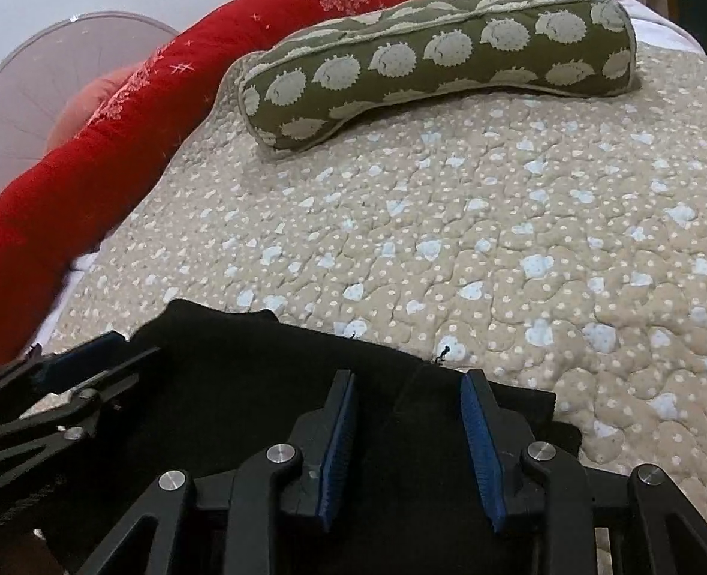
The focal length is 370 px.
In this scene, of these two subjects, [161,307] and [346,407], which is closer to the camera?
[346,407]

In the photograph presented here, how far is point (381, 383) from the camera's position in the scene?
0.130 metres

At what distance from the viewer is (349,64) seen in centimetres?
28.7

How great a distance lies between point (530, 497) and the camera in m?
0.061

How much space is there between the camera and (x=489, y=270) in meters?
0.170

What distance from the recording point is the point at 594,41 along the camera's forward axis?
20.2 cm

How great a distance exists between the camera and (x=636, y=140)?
0.191m

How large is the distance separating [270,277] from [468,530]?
18.6cm

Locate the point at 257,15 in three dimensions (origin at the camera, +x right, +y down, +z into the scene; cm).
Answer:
(-19.8, -49.9, 53.7)

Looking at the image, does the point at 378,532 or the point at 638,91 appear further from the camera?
the point at 638,91

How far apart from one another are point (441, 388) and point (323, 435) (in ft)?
0.169

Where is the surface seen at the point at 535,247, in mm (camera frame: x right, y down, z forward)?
(90, -20, 167)

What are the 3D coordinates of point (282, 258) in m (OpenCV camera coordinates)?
(-0.047, -0.019, 0.241)

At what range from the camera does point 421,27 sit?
10.19 inches

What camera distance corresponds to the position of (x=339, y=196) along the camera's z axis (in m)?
0.264

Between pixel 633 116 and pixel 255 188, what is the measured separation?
349mm

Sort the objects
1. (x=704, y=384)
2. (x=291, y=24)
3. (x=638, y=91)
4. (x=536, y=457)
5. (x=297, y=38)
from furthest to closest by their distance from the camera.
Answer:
(x=291, y=24), (x=297, y=38), (x=638, y=91), (x=704, y=384), (x=536, y=457)

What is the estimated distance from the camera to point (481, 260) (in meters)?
0.176

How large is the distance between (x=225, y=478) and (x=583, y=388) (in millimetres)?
123

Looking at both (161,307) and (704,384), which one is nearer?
(704,384)

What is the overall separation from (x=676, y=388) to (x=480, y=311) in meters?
0.093

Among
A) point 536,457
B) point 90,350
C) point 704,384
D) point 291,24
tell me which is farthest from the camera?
point 291,24

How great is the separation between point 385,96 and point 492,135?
4.49 inches
